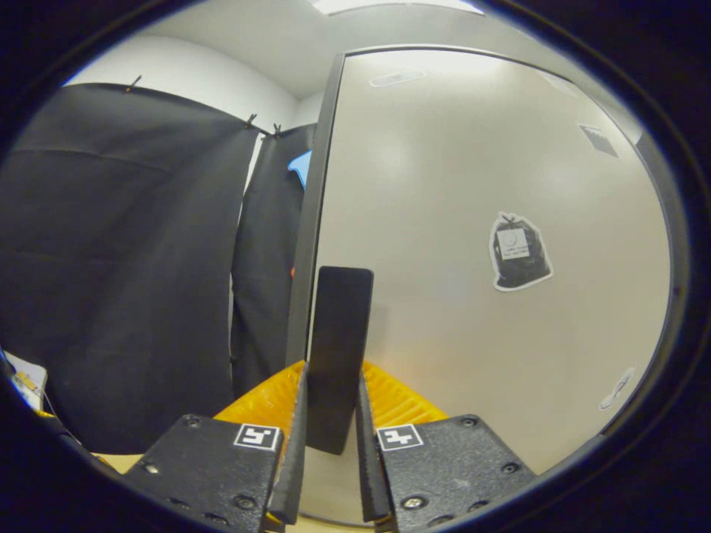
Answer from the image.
Does the camera see the spot at 466,283 at a greater distance than the spot at 347,123? True or false?
false
please estimate depth for the spot at 220,344
[cm]
78.1
Estimate the distance that separates the spot at 264,369 and the spot at 347,123. [cm]
91.3
